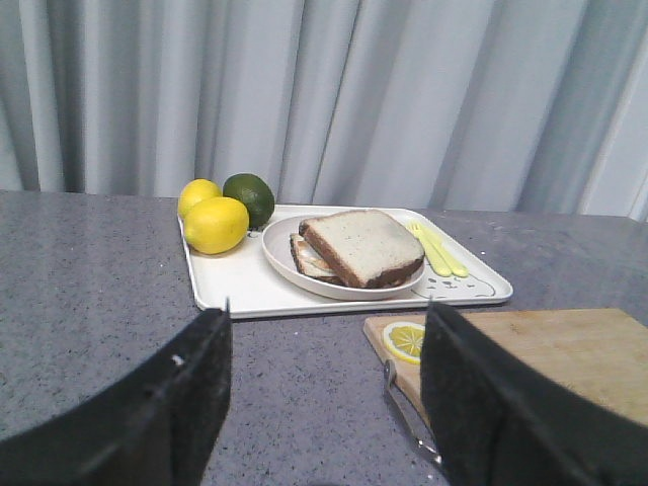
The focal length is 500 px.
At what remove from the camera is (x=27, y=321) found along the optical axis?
424 mm

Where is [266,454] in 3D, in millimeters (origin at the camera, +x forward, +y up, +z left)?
(339, -159, 39)

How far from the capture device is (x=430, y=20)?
0.755 metres

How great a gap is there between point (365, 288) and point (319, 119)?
32.8 cm

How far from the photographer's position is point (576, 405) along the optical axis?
74mm

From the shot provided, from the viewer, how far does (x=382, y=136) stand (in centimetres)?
82.5

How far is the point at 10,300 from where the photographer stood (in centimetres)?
44.7

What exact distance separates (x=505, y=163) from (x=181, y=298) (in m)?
0.644

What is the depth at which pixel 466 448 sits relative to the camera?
0.299ft

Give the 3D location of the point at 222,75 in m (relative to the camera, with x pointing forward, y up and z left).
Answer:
(0.704, 0.205, 0.145)

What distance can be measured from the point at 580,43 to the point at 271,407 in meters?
0.790

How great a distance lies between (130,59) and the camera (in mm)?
657

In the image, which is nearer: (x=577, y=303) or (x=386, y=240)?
(x=386, y=240)

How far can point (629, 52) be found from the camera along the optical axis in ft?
2.852

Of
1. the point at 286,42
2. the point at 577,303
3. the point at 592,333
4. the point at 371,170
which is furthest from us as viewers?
the point at 371,170

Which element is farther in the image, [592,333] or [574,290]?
[574,290]

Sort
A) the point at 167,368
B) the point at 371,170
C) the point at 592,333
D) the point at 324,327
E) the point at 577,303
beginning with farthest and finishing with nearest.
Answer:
the point at 371,170 > the point at 577,303 > the point at 592,333 > the point at 324,327 > the point at 167,368

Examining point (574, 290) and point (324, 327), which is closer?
point (324, 327)

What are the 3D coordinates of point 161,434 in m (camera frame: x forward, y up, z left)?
(0.076, -0.032, 0.025)

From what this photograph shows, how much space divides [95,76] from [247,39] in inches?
7.89

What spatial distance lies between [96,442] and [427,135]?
81.7cm

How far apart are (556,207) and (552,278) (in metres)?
0.330

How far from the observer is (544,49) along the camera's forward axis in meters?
0.824
